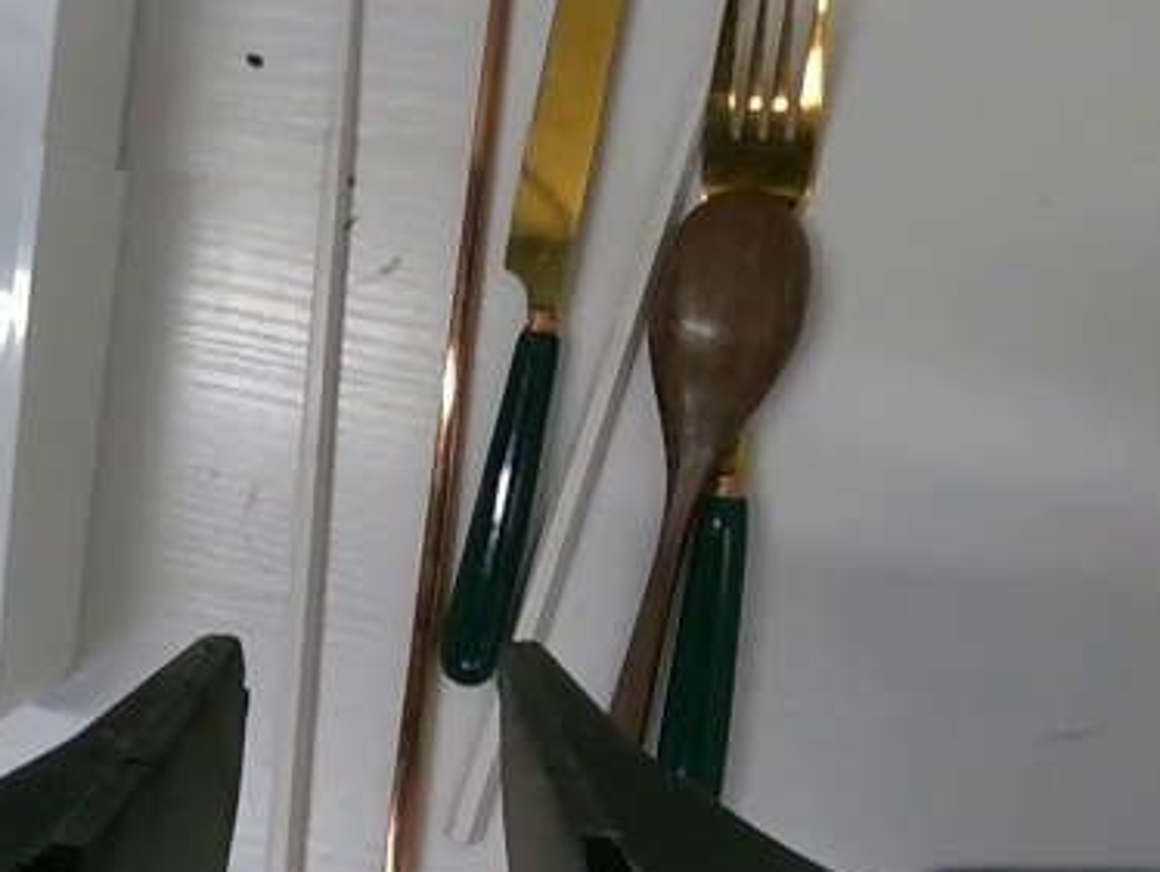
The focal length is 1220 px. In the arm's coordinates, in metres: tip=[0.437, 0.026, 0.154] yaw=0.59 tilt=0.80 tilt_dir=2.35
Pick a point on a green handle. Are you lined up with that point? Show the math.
Green handle: pixel (504, 513)
Spot straight below the gripper: (500, 544)
Gap right in the picture ≈ 0.001 m
Gap up in the picture ≈ 0.007 m
Picture right, in the arm's axes = (cos(yaw), sin(yaw)) = (cos(0.59), sin(0.59)) = (0.831, 0.556)
Picture up, in the arm's axes = (-sin(yaw), cos(yaw)) = (-0.556, 0.831)
Move = gap right · picture right + gap up · picture up = 0.001 · (0.831, 0.556) + 0.007 · (-0.556, 0.831) = (-0.003, 0.006) m
Goal = tip + move = (0.437, 0.026) + (-0.003, 0.006) = (0.434, 0.032) m
Length of the move = √((-0.003)² + 0.006²) = 0.007 m
Lined up (within 0.02 m)? 0.007 < 0.02, so yes
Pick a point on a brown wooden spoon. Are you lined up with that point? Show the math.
Brown wooden spoon: pixel (718, 364)
Spot straight below the gripper: (500, 544)
Gap right in the picture ≈ 0.046 m
Gap up in the picture ≈ 0.039 m
Picture right, in the arm's axes = (cos(yaw), sin(yaw)) = (cos(0.59), sin(0.59)) = (0.831, 0.556)
Picture up, in the arm's axes = (-sin(yaw), cos(yaw)) = (-0.556, 0.831)
Move = gap right · picture right + gap up · picture up = 0.046 · (0.831, 0.556) + 0.039 · (-0.556, 0.831) = (0.017, 0.058) m
Goal = tip + move = (0.437, 0.026) + (0.017, 0.058) = (0.454, 0.084) m
Length of the move = √(0.017² + 0.058²) = 0.060 m
Lined up (within 0.02 m)? 0.060 ≥ 0.02, so no
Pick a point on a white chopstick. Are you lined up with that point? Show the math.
White chopstick: pixel (324, 398)
Spot straight below the gripper: (500, 544)
Gap right in the picture ≈ -0.041 m
Gap up in the picture ≈ 0.032 m
Picture right, in the arm's axes = (cos(yaw), sin(yaw)) = (cos(0.59), sin(0.59)) = (0.831, 0.556)
Picture up, in the arm's axes = (-sin(yaw), cos(yaw)) = (-0.556, 0.831)
Move = gap right · picture right + gap up · picture up = -0.041 · (0.831, 0.556) + 0.032 · (-0.556, 0.831) = (-0.052, 0.004) m
Goal = tip + move = (0.437, 0.026) + (-0.052, 0.004) = (0.385, 0.030) m
Length of the move = √((-0.052)² + 0.004²) = 0.052 m
Lined up (within 0.02 m)? 0.052 ≥ 0.02, so no
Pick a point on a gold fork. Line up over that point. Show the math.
Gold fork: pixel (761, 54)
Spot straight below the gripper: (500, 544)
Gap right in the picture ≈ 0.054 m
Gap up in the picture ≈ 0.104 m
Picture right, in the arm's axes = (cos(yaw), sin(yaw)) = (cos(0.59), sin(0.59)) = (0.831, 0.556)
Picture up, in the arm's axes = (-sin(yaw), cos(yaw)) = (-0.556, 0.831)
Move = gap right · picture right + gap up · picture up = 0.054 · (0.831, 0.556) + 0.104 · (-0.556, 0.831) = (-0.013, 0.116) m
Goal = tip + move = (0.437, 0.026) + (-0.013, 0.116) = (0.424, 0.142) m
Length of the move = √((-0.013)² + 0.116²) = 0.117 m
Lined up before moving (within 0.02 m)? 0.117 ≥ 0.02, so no
